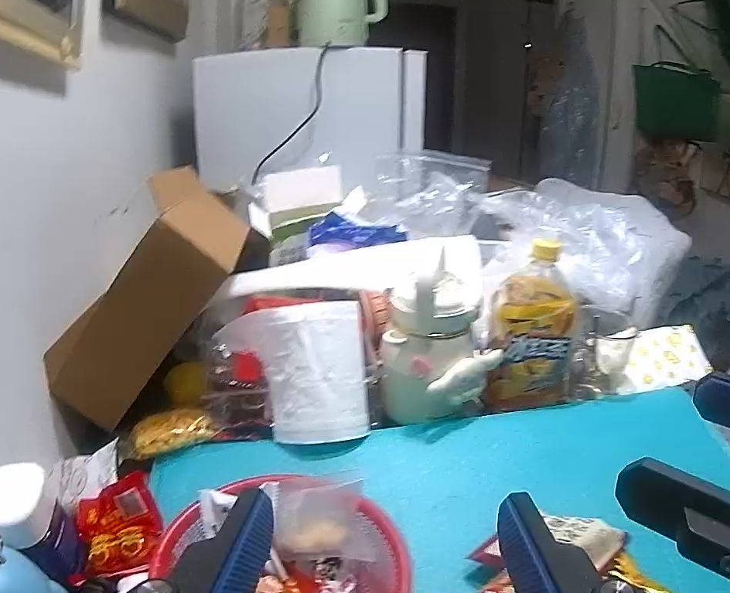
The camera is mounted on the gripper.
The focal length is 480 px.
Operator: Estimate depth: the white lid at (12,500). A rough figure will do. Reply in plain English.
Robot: The estimated depth of the white lid at (12,500) from the camera is 26 centimetres.
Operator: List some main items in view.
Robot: Cardboard box, flask, yellow-capped bottle, basket, snack packets
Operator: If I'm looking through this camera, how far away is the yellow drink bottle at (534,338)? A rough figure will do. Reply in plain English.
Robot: The yellow drink bottle at (534,338) is at a depth of 47 centimetres.
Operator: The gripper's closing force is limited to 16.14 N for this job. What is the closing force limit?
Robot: 16.14 N
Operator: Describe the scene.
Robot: A cluttered table with a bright blue-green surface holds a red basket and several snack packets near the front. Behind them are a leaning cardboard box, a pale flask, a drink bottle with a yellow cap and a heap of clear plastic bags. A white appliance-like box with a pale green kettle on top stands at the back.
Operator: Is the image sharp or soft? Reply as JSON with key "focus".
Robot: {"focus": "soft"}
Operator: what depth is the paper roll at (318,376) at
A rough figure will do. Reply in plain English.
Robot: Measured from the camera, the paper roll at (318,376) is 43 centimetres away.
